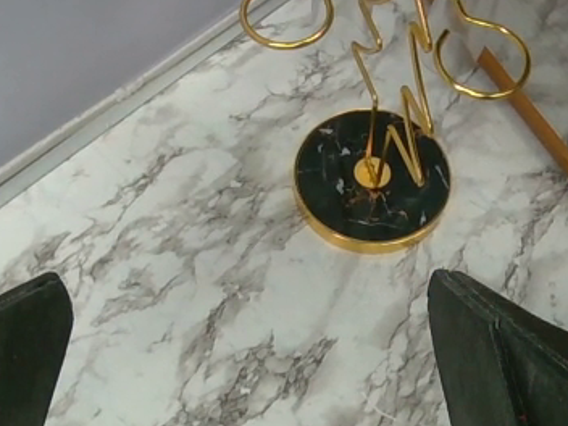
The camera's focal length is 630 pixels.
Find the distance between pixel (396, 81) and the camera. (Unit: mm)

697 mm.

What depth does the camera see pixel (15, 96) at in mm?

610 mm.

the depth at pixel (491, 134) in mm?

663 mm.

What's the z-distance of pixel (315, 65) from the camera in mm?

710 mm.

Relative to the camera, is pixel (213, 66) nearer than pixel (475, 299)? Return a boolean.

False

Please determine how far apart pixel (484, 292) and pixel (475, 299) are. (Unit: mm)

6 mm.

